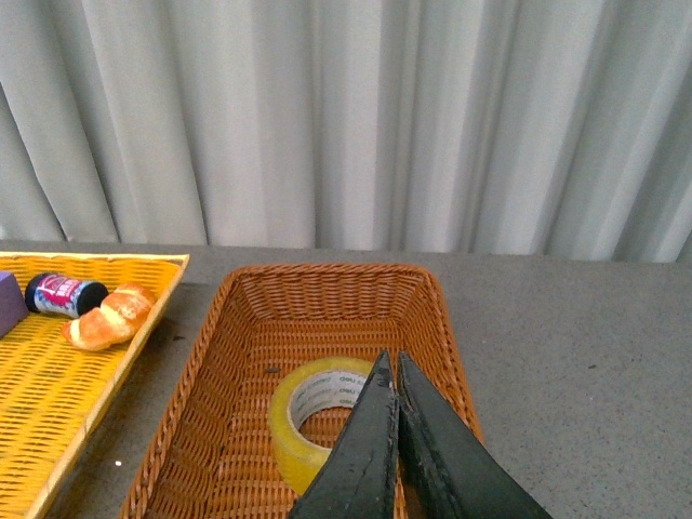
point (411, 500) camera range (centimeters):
8.0
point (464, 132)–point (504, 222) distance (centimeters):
16.9
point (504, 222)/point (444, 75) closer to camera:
point (444, 75)
